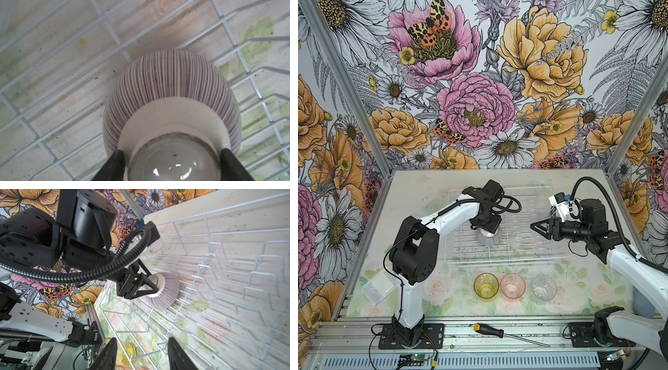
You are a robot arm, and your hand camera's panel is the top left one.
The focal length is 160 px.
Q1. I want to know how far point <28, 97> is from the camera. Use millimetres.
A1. 187 millimetres.

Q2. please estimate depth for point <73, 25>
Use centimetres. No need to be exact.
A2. 16 centimetres.

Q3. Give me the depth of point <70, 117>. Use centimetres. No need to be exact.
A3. 18 centimetres.

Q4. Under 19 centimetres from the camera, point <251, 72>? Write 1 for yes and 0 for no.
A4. 1

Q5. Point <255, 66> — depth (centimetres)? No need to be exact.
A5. 14 centimetres.

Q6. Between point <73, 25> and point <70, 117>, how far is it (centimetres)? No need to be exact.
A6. 8 centimetres.

